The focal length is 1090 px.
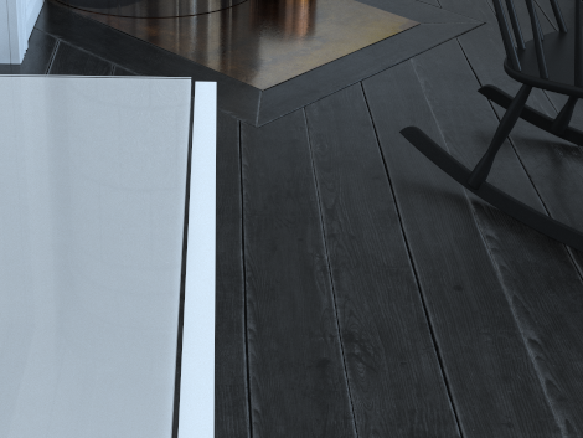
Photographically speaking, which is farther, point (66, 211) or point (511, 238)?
point (66, 211)

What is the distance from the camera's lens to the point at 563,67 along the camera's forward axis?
231 cm

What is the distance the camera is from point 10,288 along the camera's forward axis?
986cm

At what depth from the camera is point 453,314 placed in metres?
2.13

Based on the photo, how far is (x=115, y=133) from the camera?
10308 millimetres

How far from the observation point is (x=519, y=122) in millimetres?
2864

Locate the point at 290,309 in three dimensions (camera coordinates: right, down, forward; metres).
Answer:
(0.00, 0.17, 2.13)

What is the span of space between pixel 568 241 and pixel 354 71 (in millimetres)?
979

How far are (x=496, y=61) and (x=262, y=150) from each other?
926mm

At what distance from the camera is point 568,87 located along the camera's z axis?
7.22 ft

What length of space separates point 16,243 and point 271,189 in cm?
784

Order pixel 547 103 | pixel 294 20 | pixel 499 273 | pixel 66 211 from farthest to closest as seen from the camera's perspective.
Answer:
pixel 66 211
pixel 294 20
pixel 547 103
pixel 499 273

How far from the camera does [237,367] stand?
1981mm

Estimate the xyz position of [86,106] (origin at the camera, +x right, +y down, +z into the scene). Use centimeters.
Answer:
(-193, -106, 1032)

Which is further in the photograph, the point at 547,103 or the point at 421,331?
the point at 547,103

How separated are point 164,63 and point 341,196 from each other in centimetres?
85

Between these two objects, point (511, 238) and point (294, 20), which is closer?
point (511, 238)

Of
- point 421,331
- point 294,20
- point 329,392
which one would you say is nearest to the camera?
point 329,392

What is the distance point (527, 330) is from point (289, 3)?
5.82 feet

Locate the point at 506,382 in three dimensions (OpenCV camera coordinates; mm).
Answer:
(381, 286, 1970)

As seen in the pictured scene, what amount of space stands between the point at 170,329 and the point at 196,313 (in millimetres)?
9075

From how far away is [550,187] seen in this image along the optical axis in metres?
2.57

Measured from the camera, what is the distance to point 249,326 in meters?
2.08
